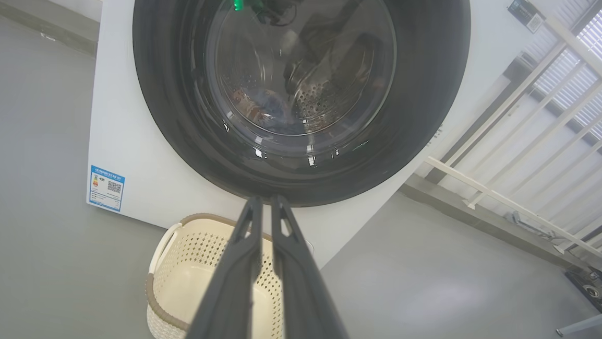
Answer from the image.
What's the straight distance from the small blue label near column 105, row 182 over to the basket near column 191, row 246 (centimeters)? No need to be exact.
23 centimetres
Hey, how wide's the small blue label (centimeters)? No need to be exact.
7 centimetres
